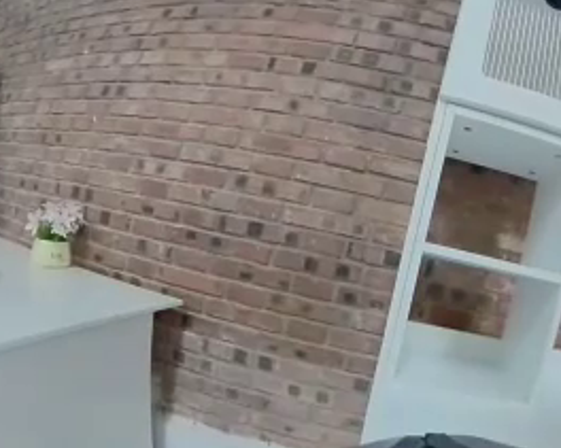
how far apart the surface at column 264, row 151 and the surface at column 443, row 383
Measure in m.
0.73 m

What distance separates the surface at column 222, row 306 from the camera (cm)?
92 cm

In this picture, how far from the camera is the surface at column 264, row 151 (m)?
0.91 m

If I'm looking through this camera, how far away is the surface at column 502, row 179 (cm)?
69 cm

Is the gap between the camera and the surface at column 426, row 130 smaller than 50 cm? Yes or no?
no

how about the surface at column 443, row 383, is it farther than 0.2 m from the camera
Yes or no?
yes

